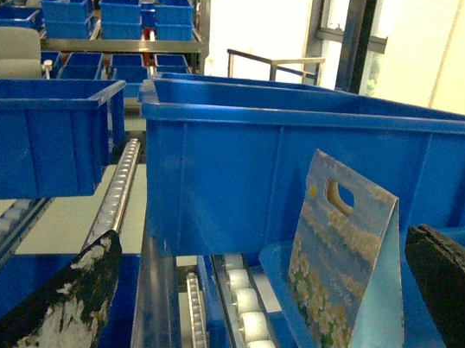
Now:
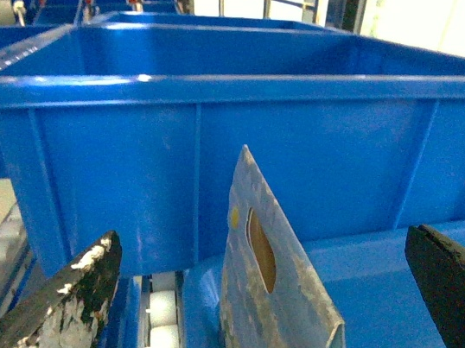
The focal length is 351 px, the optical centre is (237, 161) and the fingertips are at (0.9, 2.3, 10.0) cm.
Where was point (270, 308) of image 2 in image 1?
[350, 222]
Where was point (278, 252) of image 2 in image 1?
[355, 189]
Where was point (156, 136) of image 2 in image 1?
[253, 145]
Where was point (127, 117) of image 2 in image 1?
[238, 131]
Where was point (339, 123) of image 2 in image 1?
[366, 144]
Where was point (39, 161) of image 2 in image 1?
[180, 157]
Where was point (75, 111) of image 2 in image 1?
[208, 126]
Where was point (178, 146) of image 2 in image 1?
[265, 153]
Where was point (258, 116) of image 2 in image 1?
[316, 136]
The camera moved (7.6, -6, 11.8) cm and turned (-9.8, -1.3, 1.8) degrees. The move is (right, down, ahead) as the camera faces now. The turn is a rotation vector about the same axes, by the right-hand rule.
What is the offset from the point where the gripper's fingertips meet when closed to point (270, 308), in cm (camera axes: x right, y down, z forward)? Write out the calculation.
Match in image 1: (350, 222)
Lens distortion: small
Without the rotation = (350, 222) rotated by (9.8, 1.3, -1.8) degrees = (358, 158)
Parallax in y = 158 - 308 = -150 px
Pixels from centre = 158 - 161 = -3 px
Depth = (focal length × move down - pixels from centre × move ahead) / parallax = (351 × (-6) - (-3) × 11.8) / (-150) = (-2106 - (-35.4)) / (-150) = -2070.6 / (-150) = 13.8 cm
Right of the camera = (x - centre x) × depth / focal length = (270 - 237) × 13.8 / 351 = 1.3 cm
Down from the camera = (y - centre y) × depth / focal length = (308 - 161) × 13.8 / 351 = 5.8 cm
From the fingertips = (right, down, depth) - fingertips = (1.3, 5.8, 13.8) - (0.9, 2.3, 10.0) = (0.4, 3.5, 3.8) cm
Between the fingers? no
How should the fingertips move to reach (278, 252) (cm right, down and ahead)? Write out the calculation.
Match in image 1: (355, 189)
Lens distortion: small
Without the rotation = (355, 189) rotated by (9.8, 1.3, -1.8) degrees = (364, 125)
Parallax in y = 125 - 252 = -127 px
Pixels from centre = 125 - 161 = -36 px
Depth = (focal length × move down - pixels from centre × move ahead) / parallax = (351 × (-6) - (-36) × 11.8) / (-127) = (-2106 - (-424.8)) / (-127) = -1681.2 / (-127) = 13.2 cm
Right of the camera = (x - centre x) × depth / focal length = (278 - 237) × 13.2 / 351 = 1.5 cm
Down from the camera = (y - centre y) × depth / focal length = (252 - 161) × 13.2 / 351 = 3.4 cm
From the fingertips = (right, down, depth) - fingertips = (1.5, 3.4, 13.2) - (0.9, 2.3, 10.0) = (0.6, 1.1, 3.2) cm
Between the fingers? no
